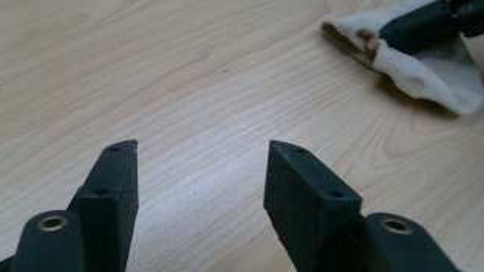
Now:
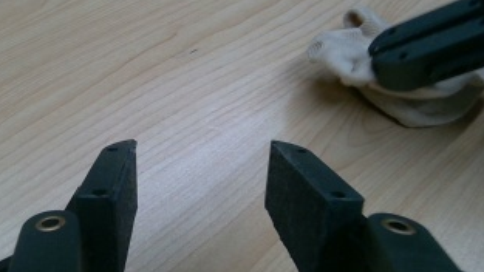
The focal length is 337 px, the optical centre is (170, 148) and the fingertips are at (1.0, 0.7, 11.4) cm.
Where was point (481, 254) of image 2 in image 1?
out of view
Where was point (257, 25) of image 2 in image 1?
[284, 50]
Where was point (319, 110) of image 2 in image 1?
[343, 132]
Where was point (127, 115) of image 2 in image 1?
[162, 127]
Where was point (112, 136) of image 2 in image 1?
[148, 146]
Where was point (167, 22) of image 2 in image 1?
[200, 42]
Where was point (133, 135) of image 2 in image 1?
[168, 146]
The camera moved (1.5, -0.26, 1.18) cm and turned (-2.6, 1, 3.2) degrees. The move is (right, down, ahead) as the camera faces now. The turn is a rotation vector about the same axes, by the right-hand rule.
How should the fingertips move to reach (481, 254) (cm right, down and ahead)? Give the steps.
Match in image 1: out of view, so can't triangulate
Estimated depth ~ 14.6 cm
Right of the camera = (x - centre x) * depth / focal length = (481 - 170) * 14.6 / 337 = 13.5 cm
Down from the camera = (y - centre y) * depth / focal length = (254 - 148) * 14.6 / 337 = 4.6 cm
Offset = (right, down, depth) - fingertips = (13.5, 4.6, 14.6) - (1.0, 0.7, 11.4) = (12.5, 3.9, 3.2) cm
Between the fingers? no
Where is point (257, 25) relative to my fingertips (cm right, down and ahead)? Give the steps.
Match in image 1: (284, 50)
Lens distortion: small
With the camera's turn undone = (284, 50) rotated by (2.6, -1, -3.2) degrees = (273, 28)
Shift in x = 273 - 257 = 16 px
Pixels from centre = 273 - 170 = 103 px
Depth = (focal length * move right - pixels from centre * move ahead) / shift = (337 * 1.5 - 103 * 1.18) / 16 = (505.5 - 121.54) / 16 = 383.96 / 16 = 24.0 cm
Right of the camera = (x - centre x) * depth / focal length = (257 - 170) * 24.0 / 337 = 6.2 cm
Down from the camera = (y - centre y) * depth / focal length = (25 - 148) * 24.0 / 337 = -8.8 cm
Offset = (right, down, depth) - fingertips = (6.2, -8.8, 24.0) - (1.0, 0.7, 11.4) = (5.2, -9.5, 12.6) cm
Between the fingers? no
